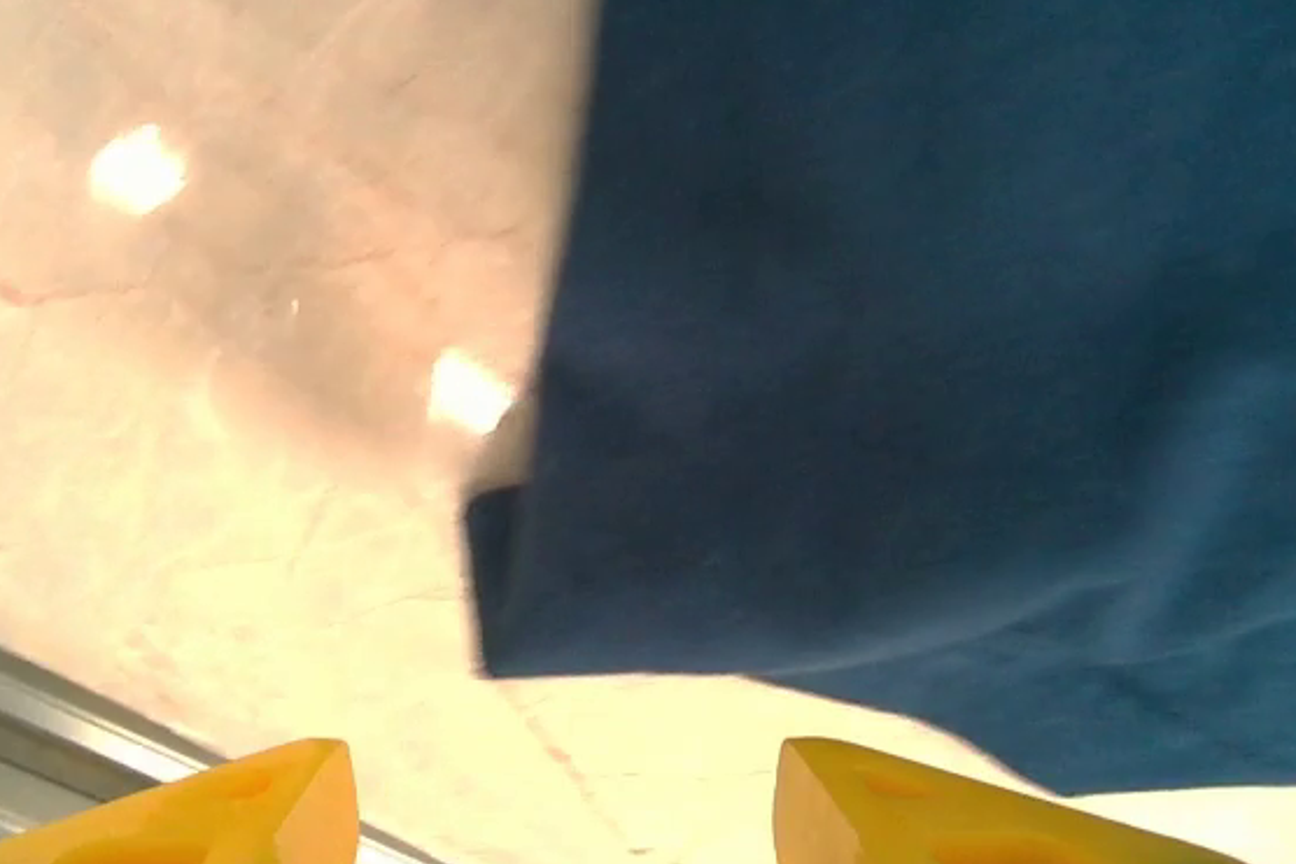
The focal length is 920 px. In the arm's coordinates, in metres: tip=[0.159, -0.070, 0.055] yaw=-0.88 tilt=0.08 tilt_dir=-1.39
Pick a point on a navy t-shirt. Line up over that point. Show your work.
Navy t-shirt: at (945, 299)
Going straight down, the gripper lands at: (542, 555)
Error right in the image ≈ 0.050 m
Error up in the image ≈ 0.037 m
Image right, in the arm's axes = (cos(yaw), sin(yaw)) = (cos(-0.88), sin(-0.88)) = (0.637, -0.771)
Image up, in the arm's axes = (-sin(yaw), cos(yaw)) = (0.771, 0.637)
Move = error right × image right + error up × image up = 0.050 × (0.637, -0.771) + 0.037 × (0.771, 0.637) = (0.060, -0.015) m
Goal = tip + move = (0.159, -0.070) + (0.060, -0.015) = (0.219, -0.085) m
Distance to move = √(0.060² + (-0.015)²) = 0.062 m
Lined up to begin with (within 0.02 m)? 0.062 ≥ 0.02, so no
